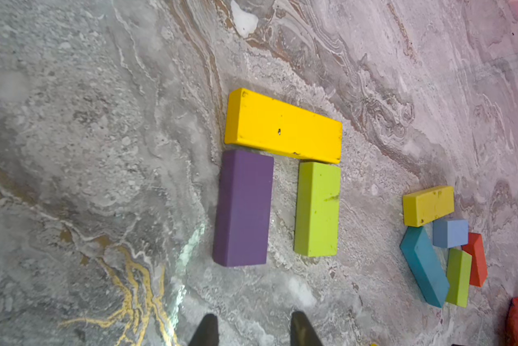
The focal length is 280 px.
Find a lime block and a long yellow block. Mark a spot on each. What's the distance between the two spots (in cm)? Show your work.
Lime block: pixel (317, 208), depth ≈ 18.9 cm
Long yellow block: pixel (283, 126), depth ≈ 17.3 cm
Difference in the image plane ≈ 5.6 cm
Depth difference = 18.9 - 17.3 = 1.6 cm
Straight-line distance = √(difference in the image plane² + depth difference²) = √(5.6² + 1.6²) = 5.8 cm
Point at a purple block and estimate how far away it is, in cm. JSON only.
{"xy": [243, 208], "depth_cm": 15.5}
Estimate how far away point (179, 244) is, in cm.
14.9
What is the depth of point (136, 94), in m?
0.138
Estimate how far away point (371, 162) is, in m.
0.253
